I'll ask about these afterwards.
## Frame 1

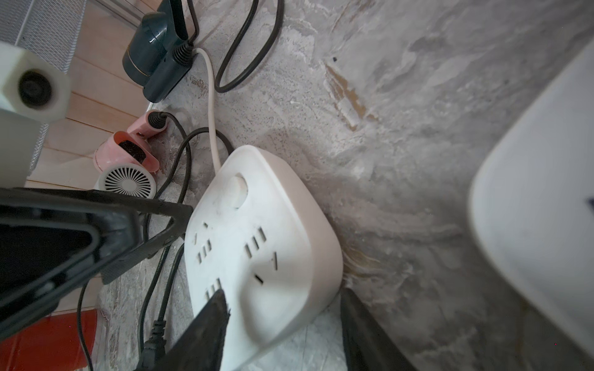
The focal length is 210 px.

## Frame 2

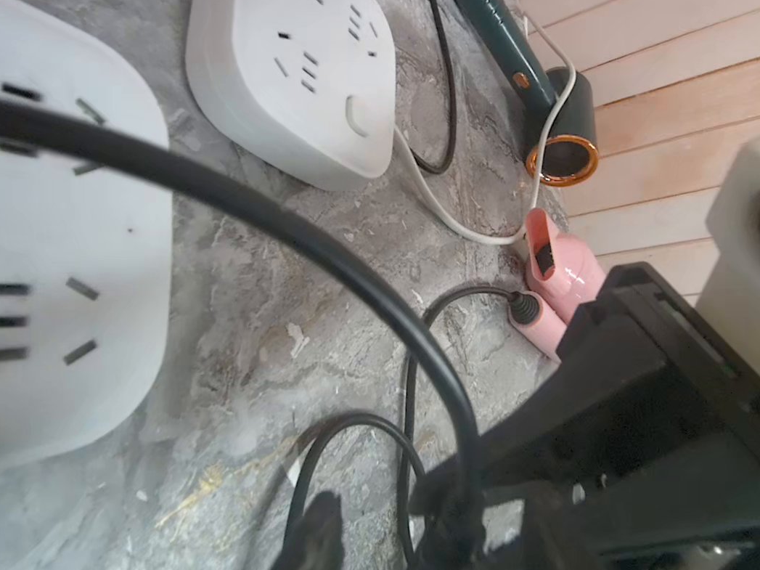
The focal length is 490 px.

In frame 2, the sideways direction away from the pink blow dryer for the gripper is left.
